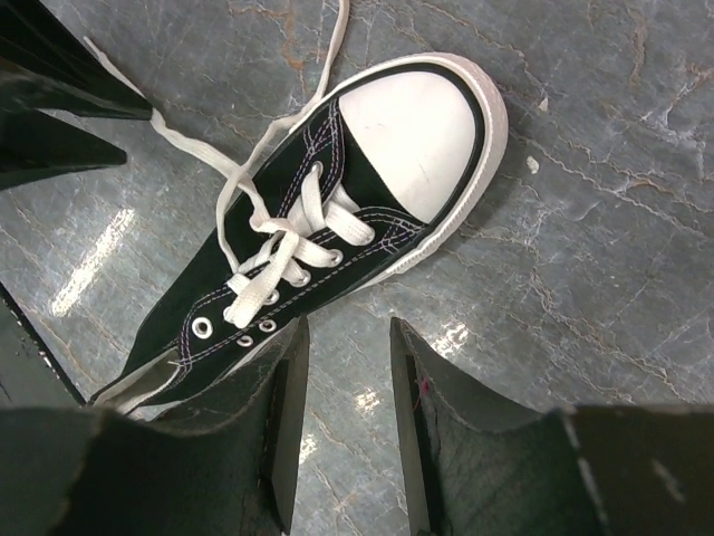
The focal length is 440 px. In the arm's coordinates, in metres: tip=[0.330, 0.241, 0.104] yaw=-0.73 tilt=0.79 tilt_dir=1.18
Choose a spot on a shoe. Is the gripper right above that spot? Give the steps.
Shoe: pixel (377, 172)
Where the gripper would land: (405, 285)
Error right in the image ≈ -0.002 m
Error up in the image ≈ 0.056 m
Image right, in the arm's axes = (cos(yaw), sin(yaw)) = (cos(-0.73), sin(-0.73)) = (0.745, -0.667)
Image up, in the arm's axes = (-sin(yaw), cos(yaw)) = (0.667, 0.745)
Move = error right × image right + error up × image up = -0.002 × (0.745, -0.667) + 0.056 × (0.667, 0.745) = (0.036, 0.043) m
New position = tip + move = (0.330, 0.241) + (0.036, 0.043) = (0.366, 0.284) m
Length of the move = √(0.036² + 0.043²) = 0.056 m
Lined up (within 0.02 m)? 0.056 ≥ 0.02, so no
